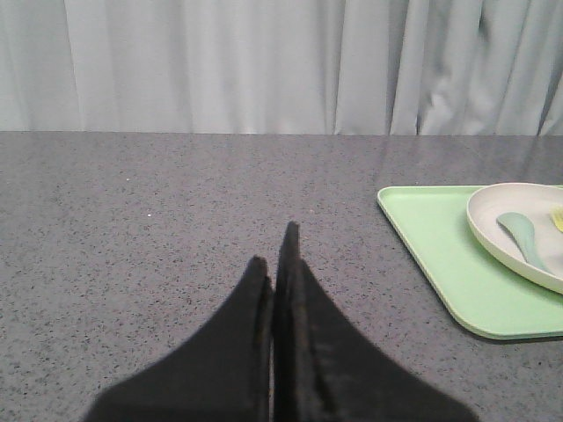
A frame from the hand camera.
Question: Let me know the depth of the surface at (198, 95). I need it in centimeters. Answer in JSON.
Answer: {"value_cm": 74.5}

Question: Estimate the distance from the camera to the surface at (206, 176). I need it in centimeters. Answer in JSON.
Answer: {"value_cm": 62.4}

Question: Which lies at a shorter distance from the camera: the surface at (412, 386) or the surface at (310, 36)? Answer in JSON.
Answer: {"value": "surface at (412, 386)"}

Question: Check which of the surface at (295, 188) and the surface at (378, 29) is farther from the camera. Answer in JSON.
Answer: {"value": "surface at (378, 29)"}

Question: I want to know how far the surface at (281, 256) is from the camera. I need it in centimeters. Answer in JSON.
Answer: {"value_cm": 13.2}

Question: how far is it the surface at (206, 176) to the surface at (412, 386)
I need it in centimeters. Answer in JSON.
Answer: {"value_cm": 57.6}

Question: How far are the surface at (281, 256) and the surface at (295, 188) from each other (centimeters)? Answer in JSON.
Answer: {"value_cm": 47.3}

